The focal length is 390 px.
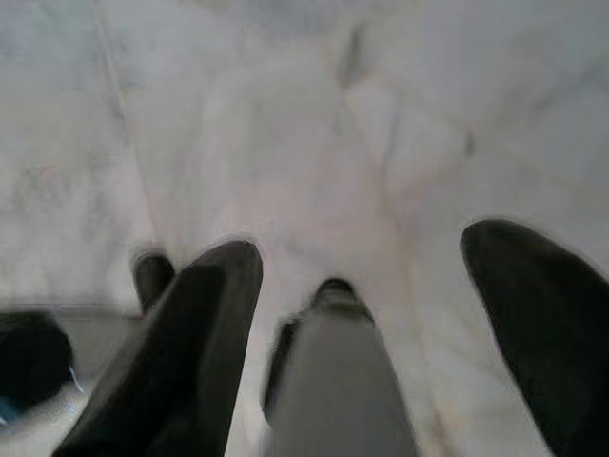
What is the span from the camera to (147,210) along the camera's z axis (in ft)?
2.144

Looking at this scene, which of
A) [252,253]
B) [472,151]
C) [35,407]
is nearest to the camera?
[252,253]

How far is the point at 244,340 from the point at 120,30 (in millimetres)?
735

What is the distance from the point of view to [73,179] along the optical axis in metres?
0.669

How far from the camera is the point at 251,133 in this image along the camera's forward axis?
638mm

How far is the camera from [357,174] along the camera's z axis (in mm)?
621

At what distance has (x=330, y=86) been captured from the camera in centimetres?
62.6

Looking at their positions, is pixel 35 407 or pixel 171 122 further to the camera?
pixel 171 122

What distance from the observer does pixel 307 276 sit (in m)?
0.627

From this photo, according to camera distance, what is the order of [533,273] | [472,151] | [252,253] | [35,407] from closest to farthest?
[533,273] < [252,253] < [35,407] < [472,151]

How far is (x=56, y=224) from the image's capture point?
67.3 cm

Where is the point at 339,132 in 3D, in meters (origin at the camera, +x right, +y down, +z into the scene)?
(0.059, -0.148, 0.624)

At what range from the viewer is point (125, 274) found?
658 millimetres

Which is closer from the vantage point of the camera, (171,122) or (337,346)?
(337,346)

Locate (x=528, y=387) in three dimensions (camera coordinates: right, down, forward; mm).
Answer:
(46, 33, 78)

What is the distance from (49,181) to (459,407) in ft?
2.570

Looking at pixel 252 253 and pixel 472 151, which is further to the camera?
pixel 472 151

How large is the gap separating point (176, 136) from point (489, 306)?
2.091 feet

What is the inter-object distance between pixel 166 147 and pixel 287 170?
212 mm

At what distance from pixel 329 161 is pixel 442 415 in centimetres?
44.2

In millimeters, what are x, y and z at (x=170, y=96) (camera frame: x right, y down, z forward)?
(-223, -216, 650)

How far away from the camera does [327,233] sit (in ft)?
2.050

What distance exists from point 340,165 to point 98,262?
0.445 metres
